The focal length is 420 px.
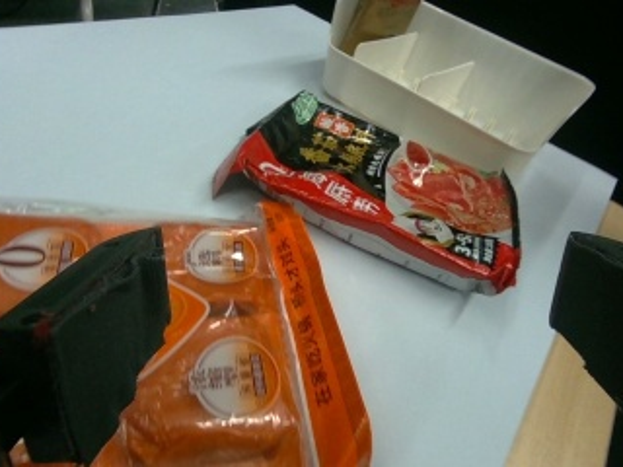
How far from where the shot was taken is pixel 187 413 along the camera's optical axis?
15.9cm

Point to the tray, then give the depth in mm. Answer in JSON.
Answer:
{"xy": [493, 92], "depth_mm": 450}

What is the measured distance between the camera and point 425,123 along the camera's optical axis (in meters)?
0.378

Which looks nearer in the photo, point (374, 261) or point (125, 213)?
point (125, 213)

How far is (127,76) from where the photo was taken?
0.369 metres

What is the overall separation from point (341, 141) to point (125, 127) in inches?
6.57

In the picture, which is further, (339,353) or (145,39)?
(145,39)

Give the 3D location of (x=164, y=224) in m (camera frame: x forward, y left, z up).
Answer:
(0.233, 0.080, 0.005)

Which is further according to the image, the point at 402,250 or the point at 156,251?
the point at 402,250

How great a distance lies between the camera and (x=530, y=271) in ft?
1.030

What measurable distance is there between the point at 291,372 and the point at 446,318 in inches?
4.65

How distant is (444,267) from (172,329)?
161 mm

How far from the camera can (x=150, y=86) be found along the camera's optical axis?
0.368 metres

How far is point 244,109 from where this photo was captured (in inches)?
14.85

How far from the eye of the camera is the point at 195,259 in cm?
21.3

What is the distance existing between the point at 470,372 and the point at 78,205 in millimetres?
244

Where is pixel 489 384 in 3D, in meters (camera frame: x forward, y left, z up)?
(0.232, -0.099, -0.084)

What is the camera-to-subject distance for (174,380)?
165 mm
